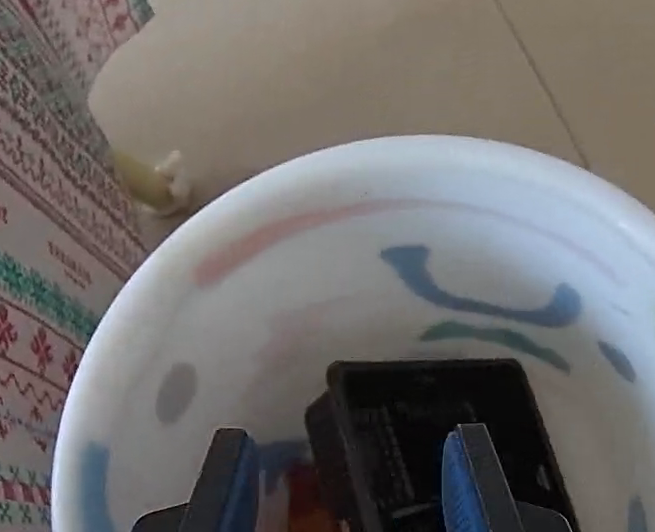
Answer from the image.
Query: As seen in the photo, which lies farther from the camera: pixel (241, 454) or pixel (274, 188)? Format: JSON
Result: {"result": "pixel (274, 188)"}
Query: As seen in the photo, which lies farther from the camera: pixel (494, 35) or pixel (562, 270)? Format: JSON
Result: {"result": "pixel (494, 35)"}
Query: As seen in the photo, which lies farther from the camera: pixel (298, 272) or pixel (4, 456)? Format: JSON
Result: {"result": "pixel (298, 272)"}
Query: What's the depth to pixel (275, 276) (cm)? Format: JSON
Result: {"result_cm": 22.5}
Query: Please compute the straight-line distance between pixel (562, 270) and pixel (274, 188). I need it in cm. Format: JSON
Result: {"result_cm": 9.0}
